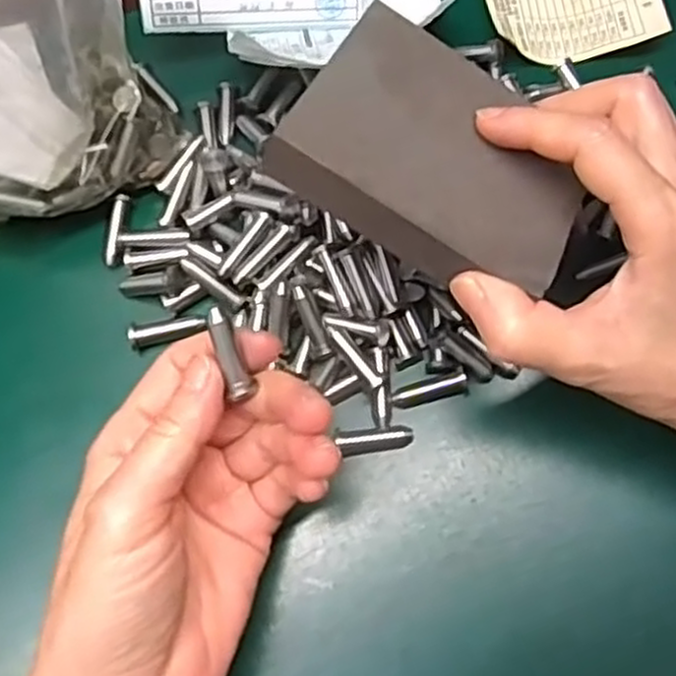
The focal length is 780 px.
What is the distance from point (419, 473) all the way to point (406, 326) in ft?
0.19

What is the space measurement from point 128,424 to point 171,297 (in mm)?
71

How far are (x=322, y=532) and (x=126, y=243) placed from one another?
0.468 ft

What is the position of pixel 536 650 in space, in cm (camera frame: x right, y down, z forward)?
(7.2, 10.6, 29.5)

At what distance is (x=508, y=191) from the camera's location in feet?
0.81

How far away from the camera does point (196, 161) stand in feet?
1.12

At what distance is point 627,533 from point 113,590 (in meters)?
0.18

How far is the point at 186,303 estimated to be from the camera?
0.33 m

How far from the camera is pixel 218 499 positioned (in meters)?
0.28

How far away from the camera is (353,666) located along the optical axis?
0.30m

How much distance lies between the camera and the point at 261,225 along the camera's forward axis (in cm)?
32.1

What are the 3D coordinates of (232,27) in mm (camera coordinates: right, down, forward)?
(-48, -145, 349)

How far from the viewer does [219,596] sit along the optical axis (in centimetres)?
27.3

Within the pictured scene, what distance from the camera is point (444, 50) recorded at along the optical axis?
0.26m

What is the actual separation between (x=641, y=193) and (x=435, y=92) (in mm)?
76

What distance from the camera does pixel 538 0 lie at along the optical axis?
0.37 metres

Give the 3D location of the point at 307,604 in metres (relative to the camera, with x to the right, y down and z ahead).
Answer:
(-0.008, 0.091, 0.306)
